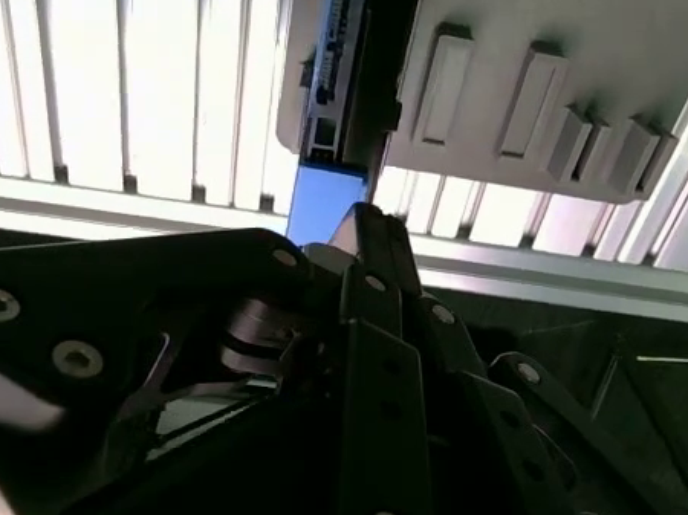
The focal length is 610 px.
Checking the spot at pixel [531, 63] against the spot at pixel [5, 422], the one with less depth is the spot at pixel [5, 422].
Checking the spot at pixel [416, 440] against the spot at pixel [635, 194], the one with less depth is the spot at pixel [416, 440].
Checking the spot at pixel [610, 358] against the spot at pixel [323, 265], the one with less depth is the spot at pixel [323, 265].
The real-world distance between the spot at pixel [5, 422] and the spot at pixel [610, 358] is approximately 142 cm.
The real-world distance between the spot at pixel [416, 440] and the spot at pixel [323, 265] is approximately 6 cm.
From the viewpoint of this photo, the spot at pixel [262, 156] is 34 cm away.
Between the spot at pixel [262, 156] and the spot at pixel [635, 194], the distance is 20 cm.
